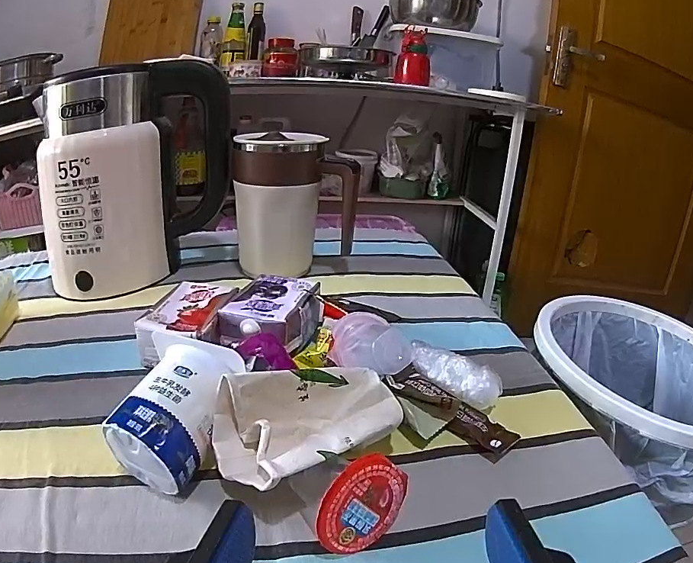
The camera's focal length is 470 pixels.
Prompt: Let me check the distance from the surface at (549, 24) to the surface at (222, 11). [centimetres] Just the number.
Response: 94.5

Prompt: When you look at this picture and think about how far things are from the camera, which would you say is nearer, the surface at (371, 523) or the surface at (85, 306)?
Response: surface at (371, 523)

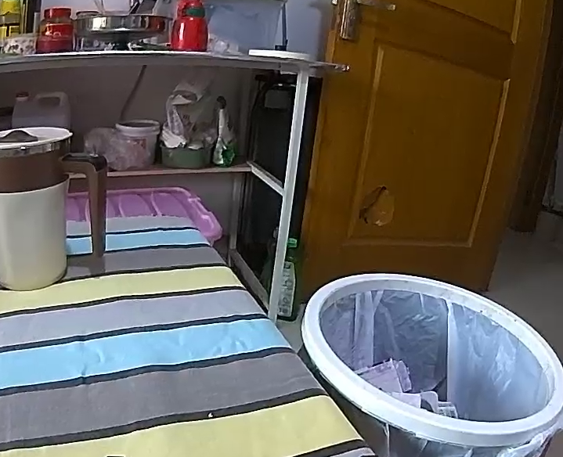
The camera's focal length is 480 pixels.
Prompt: Let me check the distance from the surface at (496, 153) to the surface at (120, 151). [centimetres] Just the number.
Response: 120.4

